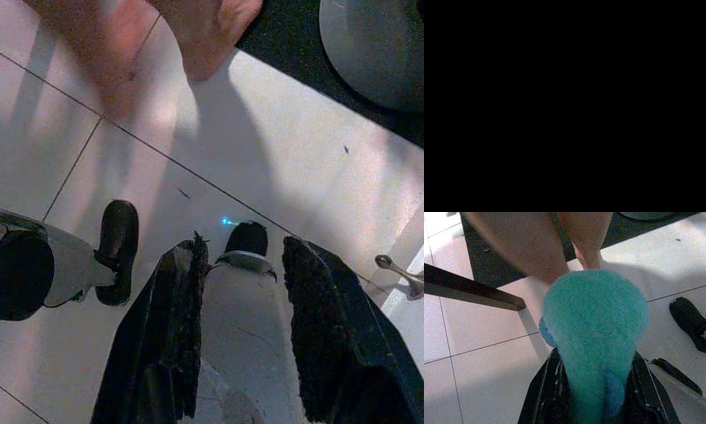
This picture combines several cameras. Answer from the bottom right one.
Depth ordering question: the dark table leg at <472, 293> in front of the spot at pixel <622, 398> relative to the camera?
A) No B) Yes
A
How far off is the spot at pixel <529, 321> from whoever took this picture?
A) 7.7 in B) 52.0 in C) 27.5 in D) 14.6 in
C
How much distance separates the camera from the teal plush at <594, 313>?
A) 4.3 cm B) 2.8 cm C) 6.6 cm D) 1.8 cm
C
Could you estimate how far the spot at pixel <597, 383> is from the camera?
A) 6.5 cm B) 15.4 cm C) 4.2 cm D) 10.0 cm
A
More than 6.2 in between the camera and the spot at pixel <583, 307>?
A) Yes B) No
B
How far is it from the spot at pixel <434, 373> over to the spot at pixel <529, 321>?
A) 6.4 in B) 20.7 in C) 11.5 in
B
